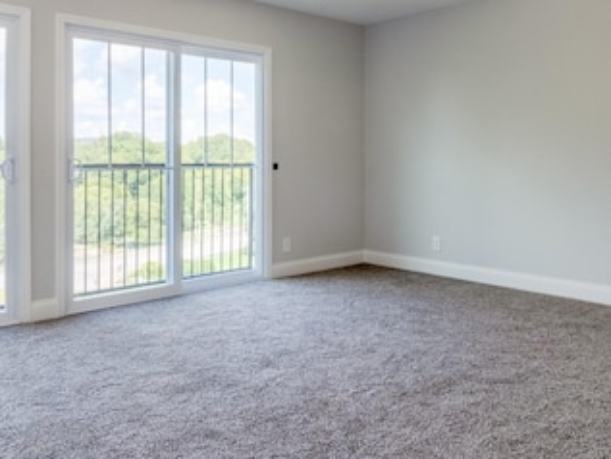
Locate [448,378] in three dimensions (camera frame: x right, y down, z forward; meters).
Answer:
(0.70, 0.73, 3.07)

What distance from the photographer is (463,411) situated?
2687 mm

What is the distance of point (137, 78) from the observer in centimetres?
446

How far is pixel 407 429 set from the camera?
2505 mm

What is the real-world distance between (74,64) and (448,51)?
130 inches

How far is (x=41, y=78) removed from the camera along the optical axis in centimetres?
388

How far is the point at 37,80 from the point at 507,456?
3547mm

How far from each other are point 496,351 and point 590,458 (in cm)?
120

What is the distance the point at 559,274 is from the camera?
4.92 metres

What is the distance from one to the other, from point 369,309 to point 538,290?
5.15 feet

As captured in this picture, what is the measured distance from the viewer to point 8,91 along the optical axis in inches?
149

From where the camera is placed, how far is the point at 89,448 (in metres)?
2.28

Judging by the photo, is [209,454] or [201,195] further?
[201,195]

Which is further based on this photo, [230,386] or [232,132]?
[232,132]

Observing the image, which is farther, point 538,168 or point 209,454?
point 538,168

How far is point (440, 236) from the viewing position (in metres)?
5.65

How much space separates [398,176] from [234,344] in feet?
9.79

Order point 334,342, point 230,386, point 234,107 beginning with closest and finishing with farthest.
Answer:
point 230,386
point 334,342
point 234,107

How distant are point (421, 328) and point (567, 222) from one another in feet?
5.74

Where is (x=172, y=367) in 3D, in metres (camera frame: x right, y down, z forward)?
(-0.72, 0.72, 3.18)

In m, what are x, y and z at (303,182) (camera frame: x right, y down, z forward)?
(-0.03, -0.47, 5.70)

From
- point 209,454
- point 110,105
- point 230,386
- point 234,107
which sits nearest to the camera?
point 209,454

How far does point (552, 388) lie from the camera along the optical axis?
2.98 metres
